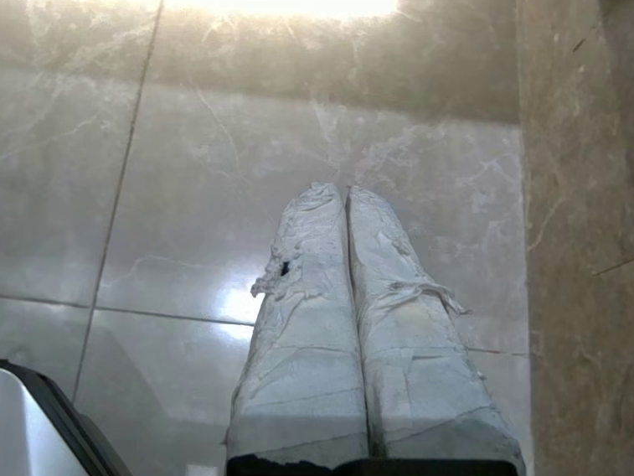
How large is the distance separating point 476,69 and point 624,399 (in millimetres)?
528

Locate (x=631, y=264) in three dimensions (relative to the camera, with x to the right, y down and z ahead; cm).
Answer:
(31.1, 2.6, 54.3)

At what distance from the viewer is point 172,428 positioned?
0.64 metres

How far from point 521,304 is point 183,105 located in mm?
545

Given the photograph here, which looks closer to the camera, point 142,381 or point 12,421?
point 12,421

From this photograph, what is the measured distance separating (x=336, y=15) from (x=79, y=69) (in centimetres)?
40.0

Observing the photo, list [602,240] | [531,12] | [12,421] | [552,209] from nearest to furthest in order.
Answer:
[12,421], [602,240], [552,209], [531,12]

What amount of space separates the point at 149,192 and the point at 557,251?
0.53 metres

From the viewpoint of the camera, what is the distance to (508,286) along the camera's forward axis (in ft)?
2.41

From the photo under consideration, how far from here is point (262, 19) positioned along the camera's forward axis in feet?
2.74

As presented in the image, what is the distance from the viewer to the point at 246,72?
2.629ft

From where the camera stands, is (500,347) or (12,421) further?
(500,347)

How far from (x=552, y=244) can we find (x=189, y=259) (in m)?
0.46

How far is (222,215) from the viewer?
28.74 inches

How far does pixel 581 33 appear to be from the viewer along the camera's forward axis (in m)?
0.68

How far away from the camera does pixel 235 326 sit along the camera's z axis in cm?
68.6

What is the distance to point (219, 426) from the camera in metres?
0.65

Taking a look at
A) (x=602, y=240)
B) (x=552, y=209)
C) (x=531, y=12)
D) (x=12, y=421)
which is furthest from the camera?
(x=531, y=12)

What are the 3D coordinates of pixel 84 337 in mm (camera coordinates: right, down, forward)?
(-290, 124, 661)

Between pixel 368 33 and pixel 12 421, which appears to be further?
pixel 368 33

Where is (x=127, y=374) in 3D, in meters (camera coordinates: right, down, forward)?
(-0.232, 0.167, 0.654)

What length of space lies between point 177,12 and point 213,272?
16.48 inches

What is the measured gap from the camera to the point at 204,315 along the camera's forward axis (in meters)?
0.69
